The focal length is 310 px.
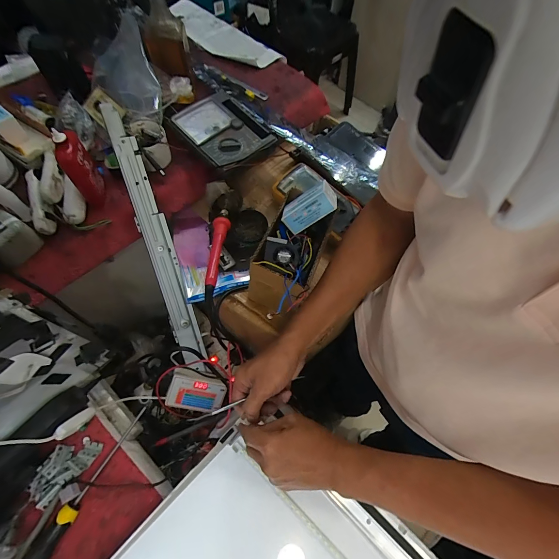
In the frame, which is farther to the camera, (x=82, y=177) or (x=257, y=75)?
(x=257, y=75)

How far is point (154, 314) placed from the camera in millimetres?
759

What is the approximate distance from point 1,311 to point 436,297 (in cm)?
39.4

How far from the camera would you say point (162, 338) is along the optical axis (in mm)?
632

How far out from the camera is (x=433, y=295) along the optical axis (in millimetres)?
289

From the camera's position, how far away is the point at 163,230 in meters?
0.497

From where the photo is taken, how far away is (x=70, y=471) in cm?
42.2

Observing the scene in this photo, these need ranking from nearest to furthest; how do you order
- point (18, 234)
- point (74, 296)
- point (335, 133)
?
point (18, 234) < point (74, 296) < point (335, 133)

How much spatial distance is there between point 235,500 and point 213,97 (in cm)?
230.9

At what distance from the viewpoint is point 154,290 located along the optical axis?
70.2 centimetres

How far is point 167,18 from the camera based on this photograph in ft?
1.608

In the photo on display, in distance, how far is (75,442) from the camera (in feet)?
1.445

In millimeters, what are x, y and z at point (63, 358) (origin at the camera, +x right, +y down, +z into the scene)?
(-271, 100, 390)

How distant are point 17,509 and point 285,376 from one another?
392 mm

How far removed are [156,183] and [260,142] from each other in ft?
0.618

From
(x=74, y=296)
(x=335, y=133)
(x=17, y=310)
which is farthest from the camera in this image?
(x=335, y=133)

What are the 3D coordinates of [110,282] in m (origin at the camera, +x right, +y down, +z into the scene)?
(-0.312, 0.006, 0.572)

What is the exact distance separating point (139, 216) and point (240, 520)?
2.202 meters

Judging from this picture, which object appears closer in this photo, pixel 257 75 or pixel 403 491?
pixel 403 491

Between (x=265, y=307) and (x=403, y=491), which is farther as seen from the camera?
(x=265, y=307)

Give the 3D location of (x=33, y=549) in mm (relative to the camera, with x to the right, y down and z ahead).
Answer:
(-305, 334, 383)

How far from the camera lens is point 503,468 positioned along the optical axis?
260mm

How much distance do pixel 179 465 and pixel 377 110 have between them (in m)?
2.128
